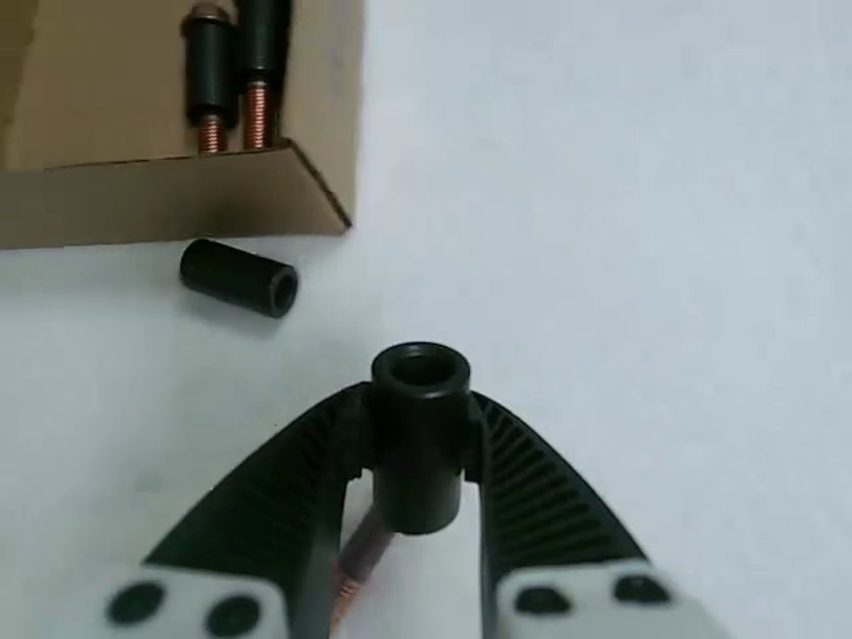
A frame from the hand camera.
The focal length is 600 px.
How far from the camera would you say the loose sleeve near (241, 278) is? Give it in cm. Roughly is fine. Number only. 19
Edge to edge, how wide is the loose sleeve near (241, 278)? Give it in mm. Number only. 17
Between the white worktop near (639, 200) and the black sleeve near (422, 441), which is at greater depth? white worktop
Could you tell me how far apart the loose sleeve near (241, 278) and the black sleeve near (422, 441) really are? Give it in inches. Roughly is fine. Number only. 4
